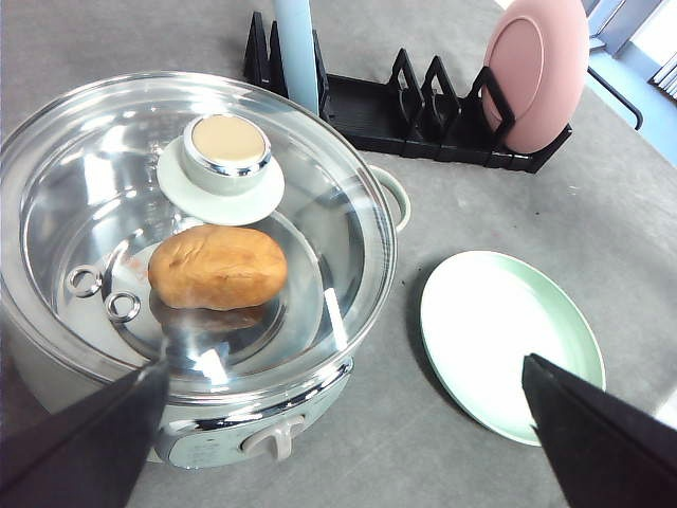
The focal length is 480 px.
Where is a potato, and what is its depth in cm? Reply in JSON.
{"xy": [209, 267], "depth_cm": 32.3}
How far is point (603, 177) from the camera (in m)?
0.748
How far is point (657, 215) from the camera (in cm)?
73.8
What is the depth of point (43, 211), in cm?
29.7
